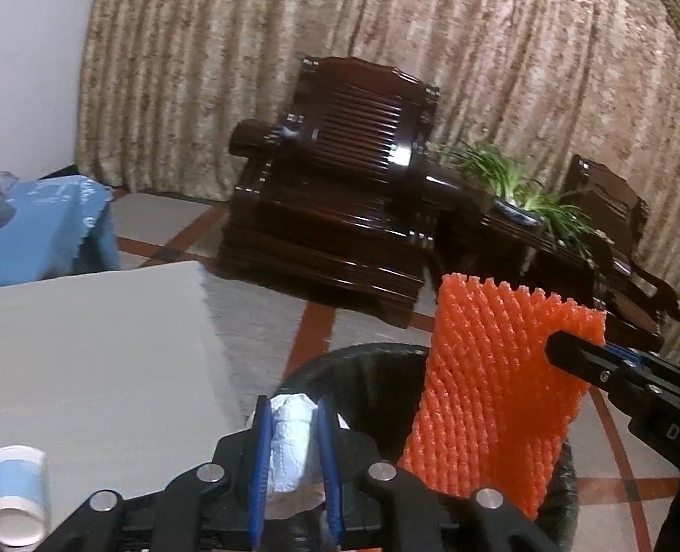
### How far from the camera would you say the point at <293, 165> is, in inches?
66.5 in or so.

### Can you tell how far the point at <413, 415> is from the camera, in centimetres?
42.1 cm.

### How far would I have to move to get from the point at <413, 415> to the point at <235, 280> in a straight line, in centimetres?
Best guess: 110.6 cm.

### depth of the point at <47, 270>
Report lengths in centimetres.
Roughly 44.3 cm from the viewpoint.

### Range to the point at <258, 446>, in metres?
Roughly 0.088 m from the viewpoint.

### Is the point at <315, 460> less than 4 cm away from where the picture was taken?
Nope

